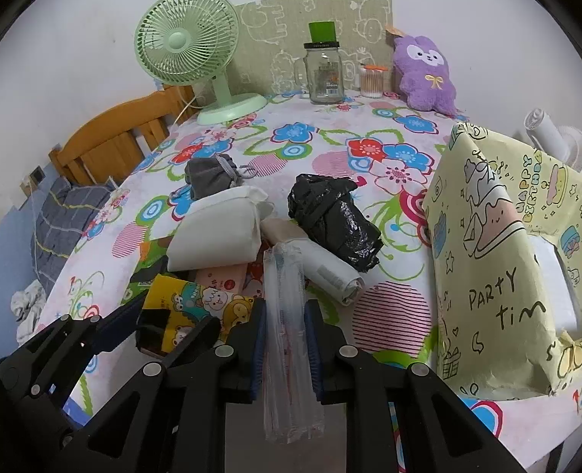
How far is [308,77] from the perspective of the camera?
399mm

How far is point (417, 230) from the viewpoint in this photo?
0.616 ft

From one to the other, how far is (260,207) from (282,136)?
195mm

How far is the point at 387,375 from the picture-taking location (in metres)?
0.07

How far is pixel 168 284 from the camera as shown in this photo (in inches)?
5.44

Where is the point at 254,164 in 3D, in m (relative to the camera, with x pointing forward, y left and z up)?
(0.294, 0.047, 0.094)

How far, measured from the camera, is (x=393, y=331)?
0.445ft

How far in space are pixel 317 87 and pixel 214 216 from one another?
15.04 inches

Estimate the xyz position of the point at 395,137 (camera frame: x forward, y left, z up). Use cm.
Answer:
(30.7, -15.7, 15.0)

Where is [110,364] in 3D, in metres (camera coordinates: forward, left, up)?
(0.136, 0.157, -0.109)

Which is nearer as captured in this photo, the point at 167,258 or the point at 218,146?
the point at 167,258

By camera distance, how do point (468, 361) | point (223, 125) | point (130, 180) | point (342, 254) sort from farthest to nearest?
point (223, 125), point (130, 180), point (342, 254), point (468, 361)

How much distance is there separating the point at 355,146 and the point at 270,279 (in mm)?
242

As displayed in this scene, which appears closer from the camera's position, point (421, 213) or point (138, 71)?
point (421, 213)

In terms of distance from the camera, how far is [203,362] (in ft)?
0.22

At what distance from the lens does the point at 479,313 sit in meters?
0.07

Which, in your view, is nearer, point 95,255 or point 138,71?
point 95,255

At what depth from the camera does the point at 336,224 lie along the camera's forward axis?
171mm

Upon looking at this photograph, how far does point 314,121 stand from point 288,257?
0.32m

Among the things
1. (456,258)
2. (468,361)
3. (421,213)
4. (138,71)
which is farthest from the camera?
(138,71)

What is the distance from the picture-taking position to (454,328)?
97 millimetres

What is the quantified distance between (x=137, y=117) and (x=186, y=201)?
605 mm
